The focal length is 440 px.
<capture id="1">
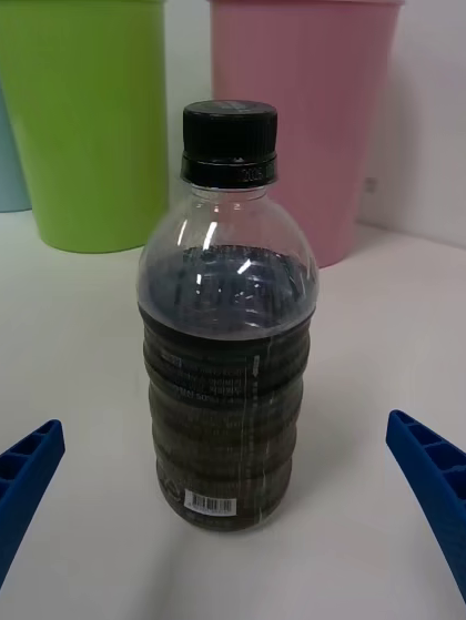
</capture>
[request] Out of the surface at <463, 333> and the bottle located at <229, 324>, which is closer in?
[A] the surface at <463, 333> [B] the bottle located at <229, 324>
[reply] [B] the bottle located at <229, 324>
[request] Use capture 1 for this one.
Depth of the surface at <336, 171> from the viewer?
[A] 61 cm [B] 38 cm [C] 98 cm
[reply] [B] 38 cm
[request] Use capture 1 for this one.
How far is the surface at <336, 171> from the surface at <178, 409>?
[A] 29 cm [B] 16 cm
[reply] [A] 29 cm
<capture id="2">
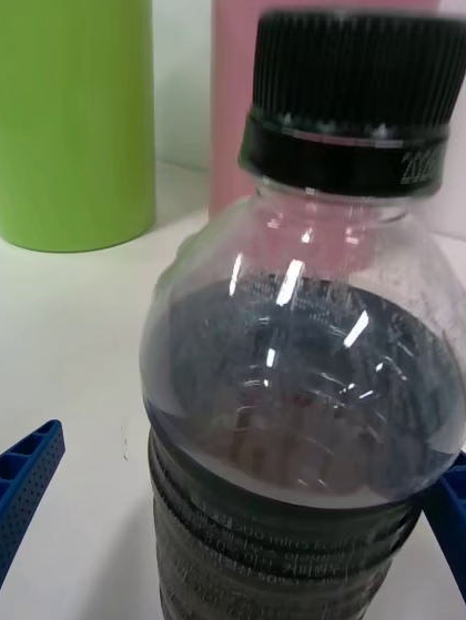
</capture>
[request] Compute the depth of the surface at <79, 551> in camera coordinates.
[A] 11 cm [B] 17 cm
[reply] [B] 17 cm
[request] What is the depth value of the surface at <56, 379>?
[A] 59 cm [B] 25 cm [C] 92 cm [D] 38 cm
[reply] [B] 25 cm
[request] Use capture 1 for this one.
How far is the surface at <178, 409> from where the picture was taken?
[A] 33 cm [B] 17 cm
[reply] [B] 17 cm
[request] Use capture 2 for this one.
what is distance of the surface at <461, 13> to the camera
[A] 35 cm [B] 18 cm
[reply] [A] 35 cm
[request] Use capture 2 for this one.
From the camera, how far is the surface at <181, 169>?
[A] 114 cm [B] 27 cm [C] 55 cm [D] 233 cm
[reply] [C] 55 cm
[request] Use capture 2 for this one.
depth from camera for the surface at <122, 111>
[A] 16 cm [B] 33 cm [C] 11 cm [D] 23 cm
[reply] [B] 33 cm
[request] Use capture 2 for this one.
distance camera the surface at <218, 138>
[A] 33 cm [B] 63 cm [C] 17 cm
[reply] [A] 33 cm
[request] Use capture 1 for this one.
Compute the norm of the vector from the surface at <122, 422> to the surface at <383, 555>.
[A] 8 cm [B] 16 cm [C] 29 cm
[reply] [B] 16 cm
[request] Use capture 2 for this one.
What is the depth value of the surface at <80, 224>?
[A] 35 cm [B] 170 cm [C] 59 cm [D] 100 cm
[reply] [A] 35 cm
